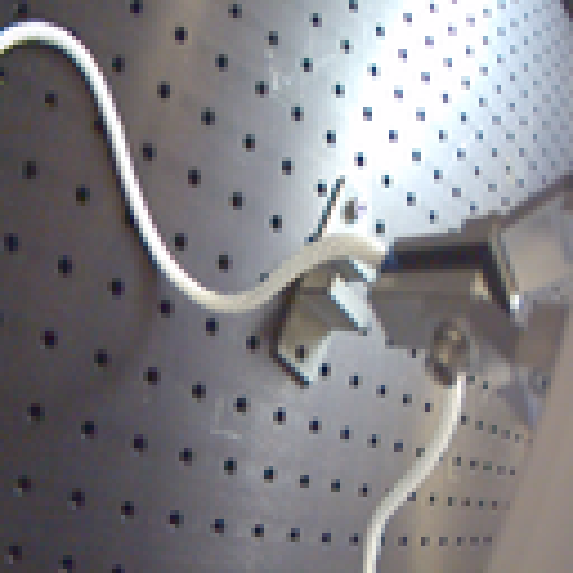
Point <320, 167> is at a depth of 26.5 cm.
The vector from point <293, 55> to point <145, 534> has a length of 20.6 cm.
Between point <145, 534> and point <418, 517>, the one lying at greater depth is point <418, 517>.
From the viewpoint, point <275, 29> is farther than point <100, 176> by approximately 5.3 cm.
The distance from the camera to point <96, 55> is 19.1 cm.
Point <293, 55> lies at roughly 25.5 cm from the camera.
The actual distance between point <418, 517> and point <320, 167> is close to 19.9 cm.
